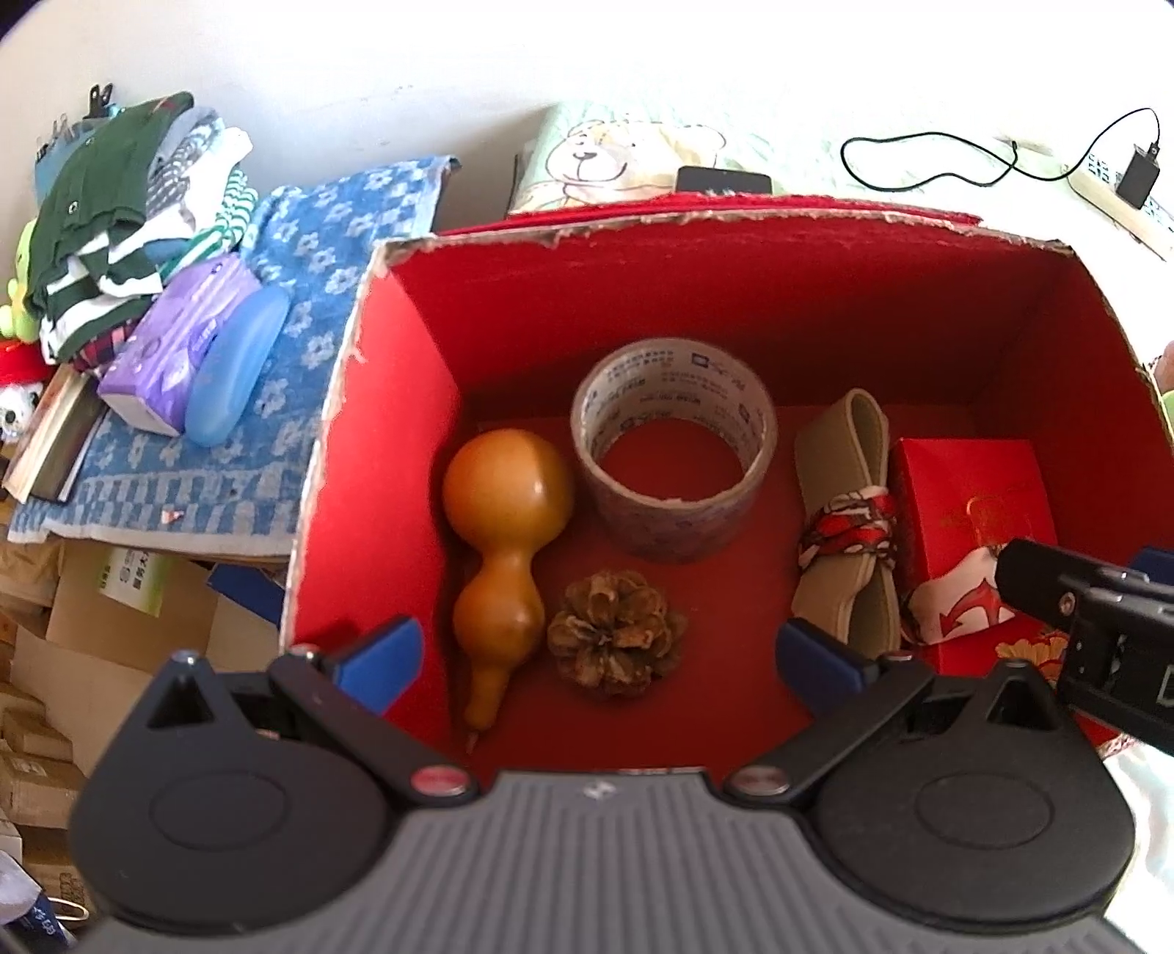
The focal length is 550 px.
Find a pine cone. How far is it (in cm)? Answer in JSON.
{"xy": [613, 634], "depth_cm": 19.4}
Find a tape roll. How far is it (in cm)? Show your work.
Location: (654, 379)
Endpoints: (641, 340), (719, 549)
Apparent span = √((719 - 641)² + (549 - 340)²) = 223 px
Actual span ≈ 9.5 cm
Depth = focal length × actual span / apparent span = 550 × 9.5 / 223 = 23.4 cm
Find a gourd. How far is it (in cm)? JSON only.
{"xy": [507, 494], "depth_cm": 21.0}
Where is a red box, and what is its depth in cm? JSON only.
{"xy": [972, 332], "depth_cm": 20.9}
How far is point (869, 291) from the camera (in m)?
0.195
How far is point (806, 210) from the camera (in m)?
0.162
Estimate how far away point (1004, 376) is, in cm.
22.3
